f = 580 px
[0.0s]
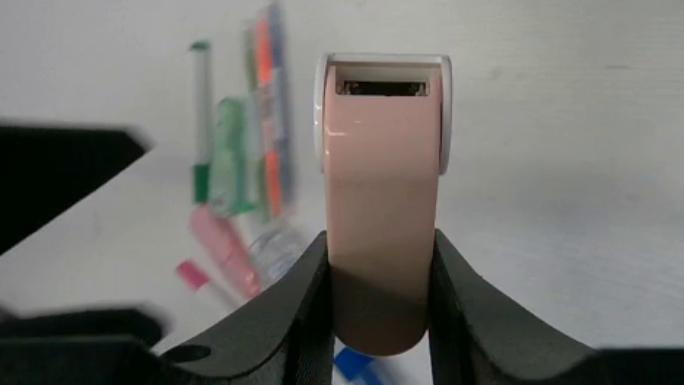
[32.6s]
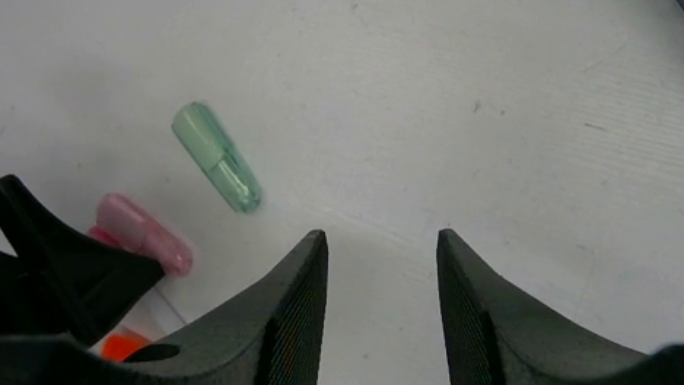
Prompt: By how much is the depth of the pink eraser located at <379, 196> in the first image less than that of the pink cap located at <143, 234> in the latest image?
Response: 27.7 cm

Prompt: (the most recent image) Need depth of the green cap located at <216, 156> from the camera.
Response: around 37.3 cm

